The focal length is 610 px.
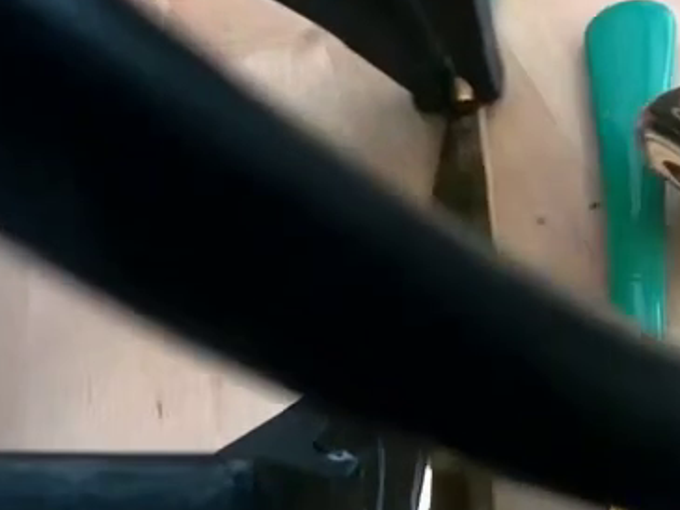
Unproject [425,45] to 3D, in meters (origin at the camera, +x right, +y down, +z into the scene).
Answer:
(0.020, -0.049, 0.138)

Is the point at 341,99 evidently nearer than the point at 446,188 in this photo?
No

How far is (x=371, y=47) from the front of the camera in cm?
13.7

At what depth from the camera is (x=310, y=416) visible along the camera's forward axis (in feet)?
0.23

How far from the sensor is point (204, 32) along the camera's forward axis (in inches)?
8.26

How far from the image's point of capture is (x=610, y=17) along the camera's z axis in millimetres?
142

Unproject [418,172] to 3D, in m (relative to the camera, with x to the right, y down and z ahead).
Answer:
(0.020, -0.021, 0.149)

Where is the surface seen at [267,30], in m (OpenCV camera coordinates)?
(-0.023, -0.073, 0.199)

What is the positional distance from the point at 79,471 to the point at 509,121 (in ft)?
0.43

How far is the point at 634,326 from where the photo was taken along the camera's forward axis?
0.11 meters

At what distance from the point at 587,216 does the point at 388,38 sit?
0.06m

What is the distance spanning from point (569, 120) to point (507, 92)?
0.02 m

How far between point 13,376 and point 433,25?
0.427ft

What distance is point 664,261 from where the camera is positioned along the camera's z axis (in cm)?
11.4

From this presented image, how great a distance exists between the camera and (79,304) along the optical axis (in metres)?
0.17

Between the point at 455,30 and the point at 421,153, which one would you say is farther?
the point at 421,153

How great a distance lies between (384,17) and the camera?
130mm

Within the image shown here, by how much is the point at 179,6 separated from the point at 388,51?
116 millimetres

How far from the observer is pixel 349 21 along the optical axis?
13.1 centimetres

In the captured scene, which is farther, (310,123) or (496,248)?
(310,123)

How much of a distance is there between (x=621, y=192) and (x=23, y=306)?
153mm
